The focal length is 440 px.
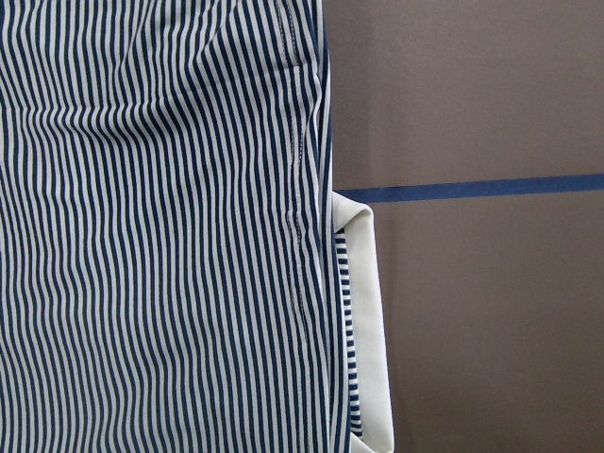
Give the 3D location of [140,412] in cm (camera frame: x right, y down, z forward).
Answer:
(-10.9, 12.6, 29.1)

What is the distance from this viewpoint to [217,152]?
283 mm

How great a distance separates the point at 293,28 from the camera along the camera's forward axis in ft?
0.863

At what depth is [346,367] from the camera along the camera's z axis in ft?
0.894

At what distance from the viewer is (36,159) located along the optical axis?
29.2 cm

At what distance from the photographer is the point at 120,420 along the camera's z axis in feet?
0.960

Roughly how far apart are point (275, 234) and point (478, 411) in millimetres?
172

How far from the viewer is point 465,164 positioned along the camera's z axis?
0.901 feet

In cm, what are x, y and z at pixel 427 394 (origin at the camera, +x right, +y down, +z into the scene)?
(8.0, 10.9, 28.1)

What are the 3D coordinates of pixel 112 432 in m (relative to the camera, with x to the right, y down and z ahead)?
(-0.127, 0.139, 0.290)

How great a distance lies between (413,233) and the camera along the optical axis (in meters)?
0.278

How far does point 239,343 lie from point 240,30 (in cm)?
19.5

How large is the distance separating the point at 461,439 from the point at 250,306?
16.0cm

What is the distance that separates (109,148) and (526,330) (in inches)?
11.51

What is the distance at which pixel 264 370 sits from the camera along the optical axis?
278mm

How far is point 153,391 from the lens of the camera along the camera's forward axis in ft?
0.958

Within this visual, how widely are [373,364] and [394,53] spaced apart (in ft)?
0.646

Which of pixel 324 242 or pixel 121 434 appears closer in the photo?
pixel 324 242

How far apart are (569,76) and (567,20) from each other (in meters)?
0.035

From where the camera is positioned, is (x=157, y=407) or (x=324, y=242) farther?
(x=157, y=407)
